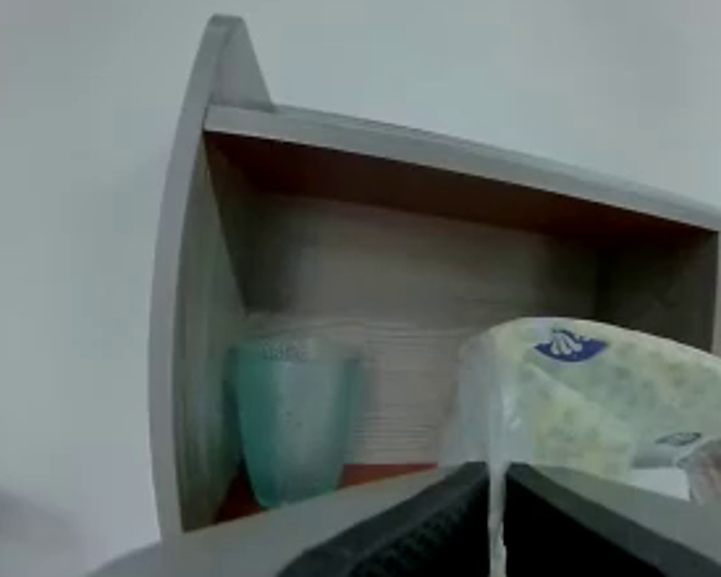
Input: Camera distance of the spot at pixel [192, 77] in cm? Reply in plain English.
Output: It's roughly 16.5 cm from the lens.
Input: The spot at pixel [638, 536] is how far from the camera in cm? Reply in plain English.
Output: The camera is 5.4 cm from the spot at pixel [638, 536].
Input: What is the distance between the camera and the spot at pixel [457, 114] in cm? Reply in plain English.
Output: Its depth is about 30.4 cm.
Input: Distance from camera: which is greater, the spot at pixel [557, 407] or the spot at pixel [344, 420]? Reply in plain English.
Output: The spot at pixel [344, 420].
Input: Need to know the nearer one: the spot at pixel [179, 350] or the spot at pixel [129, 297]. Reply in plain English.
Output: The nearer one is the spot at pixel [179, 350].
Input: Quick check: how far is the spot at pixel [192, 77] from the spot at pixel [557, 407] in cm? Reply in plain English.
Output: I get 19.5 cm.
